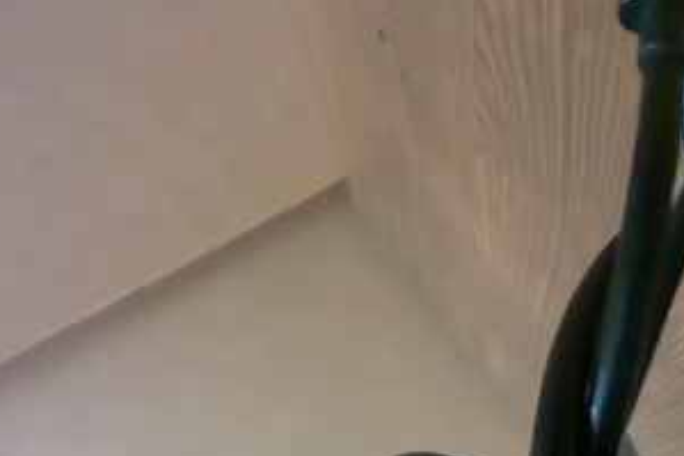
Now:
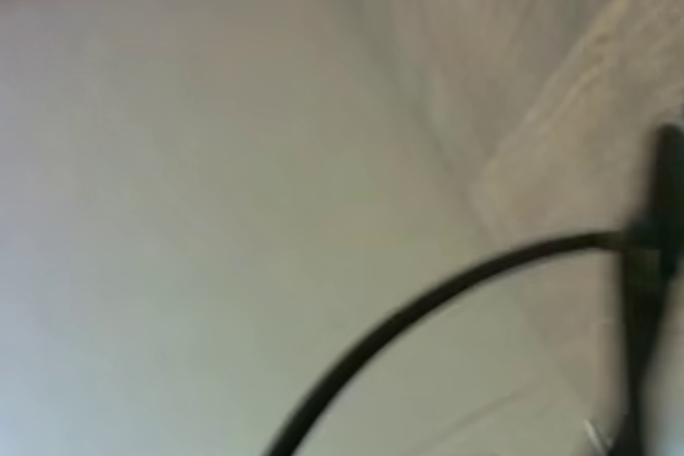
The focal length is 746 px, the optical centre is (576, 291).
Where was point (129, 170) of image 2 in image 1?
out of view
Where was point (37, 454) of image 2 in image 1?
out of view
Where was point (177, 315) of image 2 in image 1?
out of view
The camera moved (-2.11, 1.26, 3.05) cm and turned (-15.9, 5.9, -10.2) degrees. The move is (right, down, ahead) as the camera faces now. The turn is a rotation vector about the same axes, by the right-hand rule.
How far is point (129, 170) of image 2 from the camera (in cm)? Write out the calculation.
Same point in image 1: out of view, so can't triangulate
Depth ≈ 77.6 cm
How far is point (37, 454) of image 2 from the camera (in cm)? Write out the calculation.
Same point in image 1: out of view, so can't triangulate
Depth ≈ 74.5 cm
